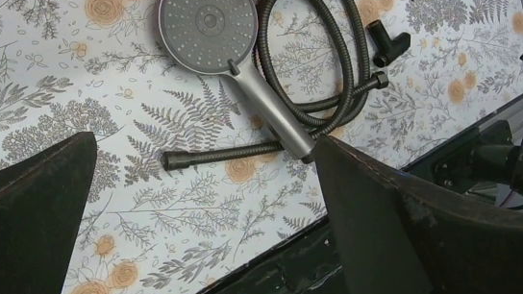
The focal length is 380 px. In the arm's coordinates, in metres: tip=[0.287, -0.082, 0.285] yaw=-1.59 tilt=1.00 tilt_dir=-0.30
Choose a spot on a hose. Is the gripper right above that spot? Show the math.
Hose: pixel (349, 103)
Going straight down, the gripper lands at: (104, 128)
Gap right in the image: about 0.300 m
Gap up in the image: about 0.033 m
Image right, in the arm's axes = (cos(yaw), sin(yaw)) = (cos(-1.59), sin(-1.59)) = (-0.019, -1.000)
Image up, in the arm's axes = (-sin(yaw), cos(yaw)) = (1.000, -0.019)
Move = gap right * image right + gap up * image up = 0.300 * (-0.019, -1.000) + 0.033 * (1.000, -0.019) = (0.027, -0.301) m
Target = tip + move = (0.287, -0.082) + (0.027, -0.301) = (0.314, -0.383) m
Distance to move = sqrt(0.027^2 + (-0.301)^2) = 0.302 m
Lined up (within 0.02 m)? 0.302 >= 0.02, so no
